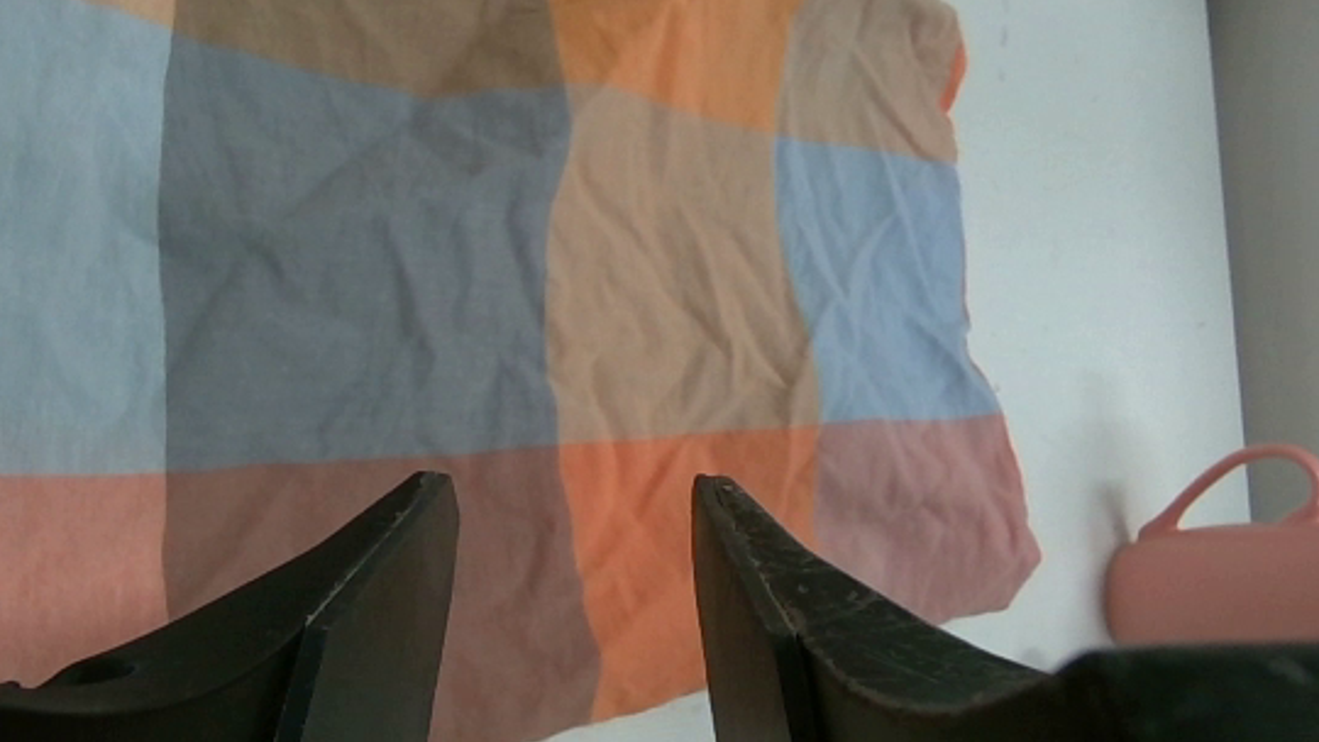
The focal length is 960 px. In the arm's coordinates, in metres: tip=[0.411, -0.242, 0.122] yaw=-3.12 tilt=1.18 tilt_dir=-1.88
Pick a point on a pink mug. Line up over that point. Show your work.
Pink mug: at (1295, 577)
Going straight down, the gripper lands at: (329, 517)
Error right in the picture ≈ 0.395 m
Error up in the picture ≈ -0.023 m
Picture right, in the arm's axes = (cos(yaw), sin(yaw)) = (cos(-3.12), sin(-3.12)) = (-1.000, -0.022)
Picture up, in the arm's axes = (-sin(yaw), cos(yaw)) = (0.022, -1.000)
Move = error right * picture right + error up * picture up = 0.395 * (-1.000, -0.022) + (-0.023) * (0.022, -1.000) = (-0.396, 0.014) m
Target = tip + move = (0.411, -0.242) + (-0.396, 0.014) = (0.015, -0.228) m
Distance to move = sqrt((-0.396)^2 + 0.014^2) = 0.396 m
Lined up before the move (within 0.02 m)? 0.396 >= 0.02, so no
